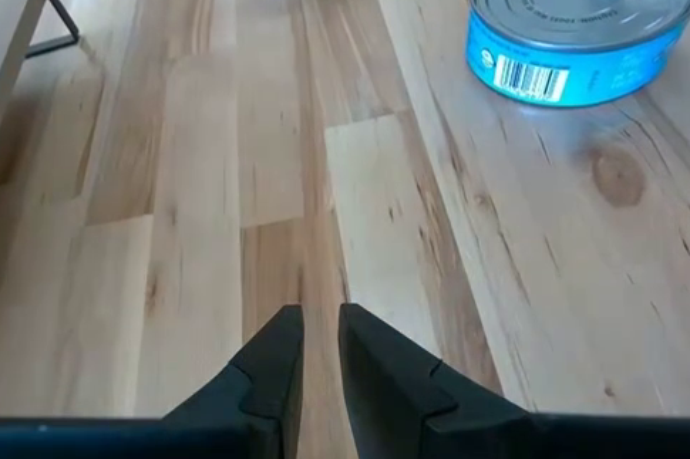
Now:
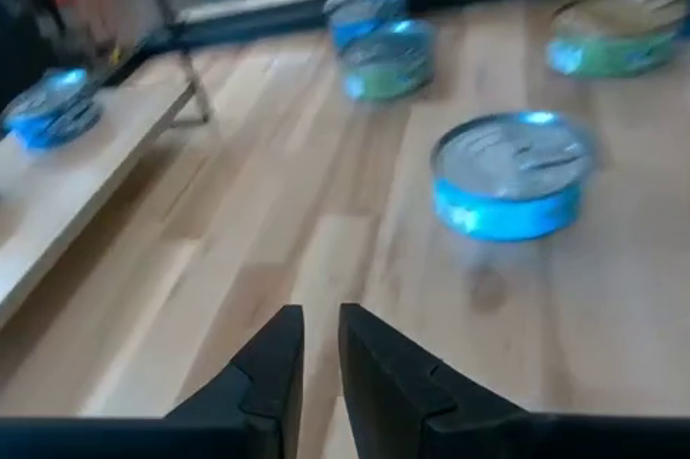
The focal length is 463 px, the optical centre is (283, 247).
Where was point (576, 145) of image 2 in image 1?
out of view
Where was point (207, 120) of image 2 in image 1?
[76, 35]
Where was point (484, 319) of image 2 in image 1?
[631, 215]
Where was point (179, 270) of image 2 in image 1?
[144, 264]
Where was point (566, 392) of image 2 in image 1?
out of view
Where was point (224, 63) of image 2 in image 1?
out of view
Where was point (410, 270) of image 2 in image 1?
[493, 175]
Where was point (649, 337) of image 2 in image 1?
out of view
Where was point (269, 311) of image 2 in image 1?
[321, 289]
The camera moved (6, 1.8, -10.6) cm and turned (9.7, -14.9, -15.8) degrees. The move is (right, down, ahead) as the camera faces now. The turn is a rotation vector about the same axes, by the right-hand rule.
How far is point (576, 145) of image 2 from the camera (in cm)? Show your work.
In image 1: out of view, so can't triangulate
Estimated depth: about 25.7 cm
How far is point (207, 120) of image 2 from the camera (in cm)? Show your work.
In image 1: (76, 35)
Lens distortion: small
Without the rotation = (76, 35) rotated by (-9.7, 14.9, 15.8) degrees = (261, 106)
Disparity in x = 261 - 207 = 54 px
Pixels from centre = 261 - 283 = -22 px
Depth = (focal length * move right - pixels from centre * move ahead) / disparity = (463 * 6 - (-22) * (-10.6)) / 54 = (2778 - 233.2) / 54 = 2544.8 / 54 = 47.1 cm
